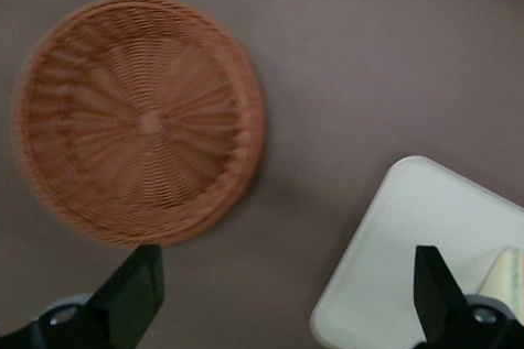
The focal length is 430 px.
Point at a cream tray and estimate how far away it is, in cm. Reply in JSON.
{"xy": [431, 228], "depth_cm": 53.9}
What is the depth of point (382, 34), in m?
0.541
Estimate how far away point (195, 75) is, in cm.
53.0
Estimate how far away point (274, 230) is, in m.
0.544
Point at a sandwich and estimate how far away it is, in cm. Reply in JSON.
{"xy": [521, 283], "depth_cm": 46.0}
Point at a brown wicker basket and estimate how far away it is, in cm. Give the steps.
Position in the image: (139, 120)
Edges: (15, 121), (265, 121)
Apparent size = 265 - 15 = 250 px
Real size: about 29.2 cm
Depth = focal length * real size / apparent size = 430 * 29.2 / 250 = 50.2 cm
